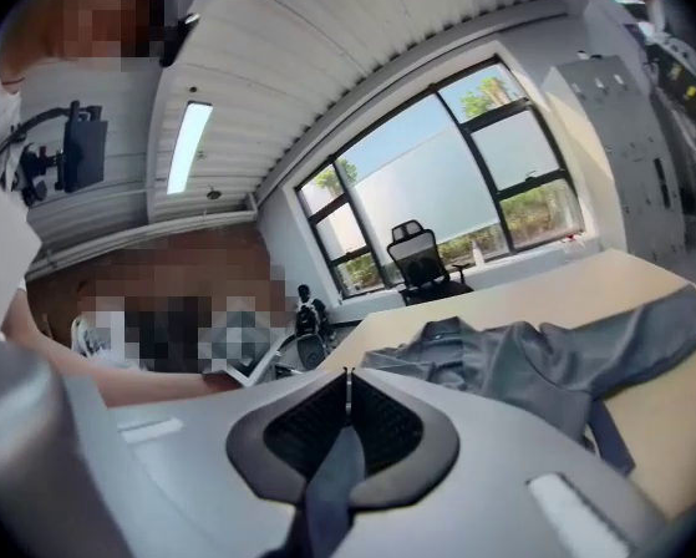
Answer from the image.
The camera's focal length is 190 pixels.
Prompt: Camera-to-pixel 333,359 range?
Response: About 0.6 metres.

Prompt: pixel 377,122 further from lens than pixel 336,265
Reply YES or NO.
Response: NO.

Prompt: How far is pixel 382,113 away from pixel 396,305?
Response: About 2.5 metres.

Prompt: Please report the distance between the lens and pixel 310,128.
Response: About 2.1 metres.

